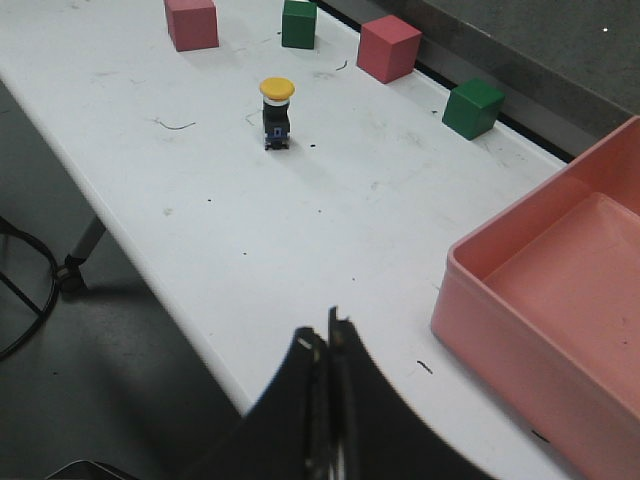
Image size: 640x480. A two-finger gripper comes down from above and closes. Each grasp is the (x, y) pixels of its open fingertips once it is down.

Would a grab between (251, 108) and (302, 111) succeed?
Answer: Yes

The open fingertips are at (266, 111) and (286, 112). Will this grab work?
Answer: No

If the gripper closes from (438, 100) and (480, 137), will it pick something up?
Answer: Yes

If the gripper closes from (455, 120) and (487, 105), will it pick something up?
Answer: No

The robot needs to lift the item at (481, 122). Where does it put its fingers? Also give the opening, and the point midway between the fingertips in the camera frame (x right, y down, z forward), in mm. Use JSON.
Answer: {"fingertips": [[440, 103], [495, 127]], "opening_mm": 75, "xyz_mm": [190, -143, 625]}

